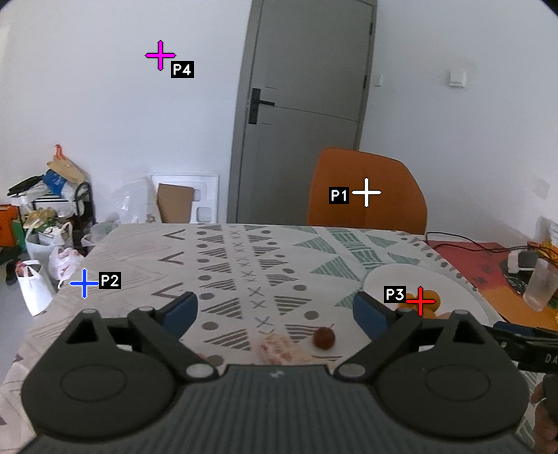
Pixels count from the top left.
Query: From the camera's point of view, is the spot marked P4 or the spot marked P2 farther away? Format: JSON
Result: {"answer": "spot marked P4"}
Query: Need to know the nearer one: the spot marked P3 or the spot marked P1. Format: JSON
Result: {"answer": "spot marked P3"}
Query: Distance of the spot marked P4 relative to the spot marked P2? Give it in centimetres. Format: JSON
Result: {"answer_cm": 158.5}
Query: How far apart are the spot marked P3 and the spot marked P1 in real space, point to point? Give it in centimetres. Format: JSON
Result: {"answer_cm": 60.5}
